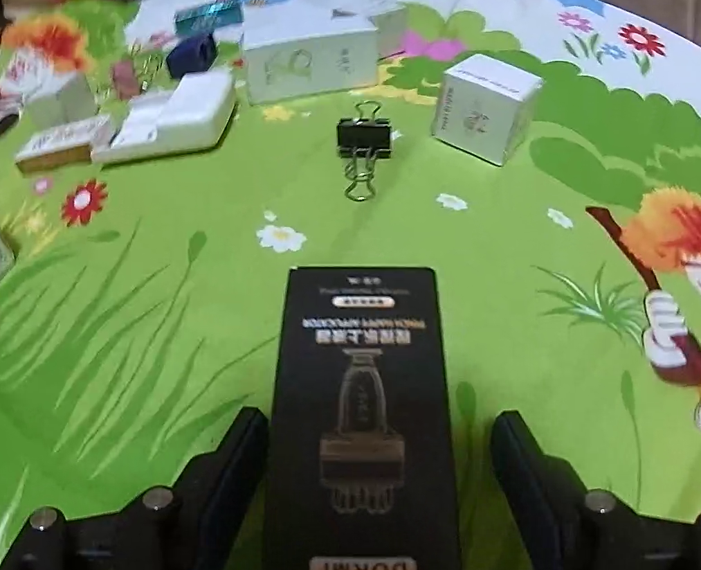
**Question:** Guess how far the black binder clip at (365, 146) is from the lens. In inches, please.
**Answer:** 8 inches

**Question:** Please tell me the depth of pixel (203, 122) as seen from the camera. In inches, please.
**Answer:** 8 inches

**Question:** When you look at this picture and think about how far things are from the camera, which would you say is nearer, pixel (278, 179) or the black DORMI box at (365, 433)?
**Answer:** the black DORMI box at (365, 433)

